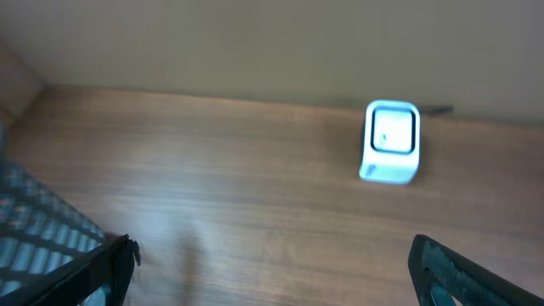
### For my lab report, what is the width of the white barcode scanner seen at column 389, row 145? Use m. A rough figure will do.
about 0.09 metres

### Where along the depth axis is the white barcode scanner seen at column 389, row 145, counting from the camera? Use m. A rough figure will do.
about 0.46 metres

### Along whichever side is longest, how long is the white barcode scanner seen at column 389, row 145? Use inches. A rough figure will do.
about 6 inches

